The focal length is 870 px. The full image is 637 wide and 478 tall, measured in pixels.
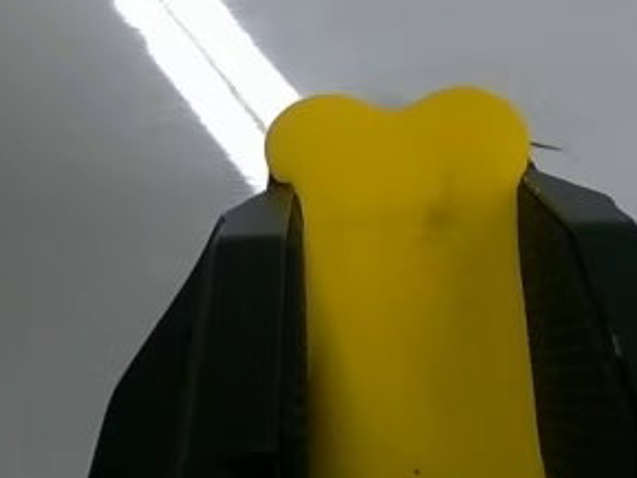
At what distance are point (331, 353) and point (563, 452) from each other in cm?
2.6

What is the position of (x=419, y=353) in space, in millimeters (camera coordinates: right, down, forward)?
(11, 12, 93)

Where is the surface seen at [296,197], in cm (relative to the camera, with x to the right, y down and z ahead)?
(-0.2, -0.5, 9.8)

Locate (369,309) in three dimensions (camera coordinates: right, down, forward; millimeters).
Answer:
(5, 7, 95)

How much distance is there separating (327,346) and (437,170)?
0.024m

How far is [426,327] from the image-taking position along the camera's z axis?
94 millimetres

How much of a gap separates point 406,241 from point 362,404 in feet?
0.061

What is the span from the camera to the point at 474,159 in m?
0.100

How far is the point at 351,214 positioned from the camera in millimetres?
99

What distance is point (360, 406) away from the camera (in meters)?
0.091

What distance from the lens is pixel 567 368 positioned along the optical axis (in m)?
0.078

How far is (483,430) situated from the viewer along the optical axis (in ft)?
0.292

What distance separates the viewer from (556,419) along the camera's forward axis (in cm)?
8.1

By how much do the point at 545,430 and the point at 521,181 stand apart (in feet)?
0.090

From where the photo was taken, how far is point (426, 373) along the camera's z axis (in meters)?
0.092

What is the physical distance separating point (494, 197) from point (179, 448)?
50 mm

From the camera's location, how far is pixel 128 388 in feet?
0.228
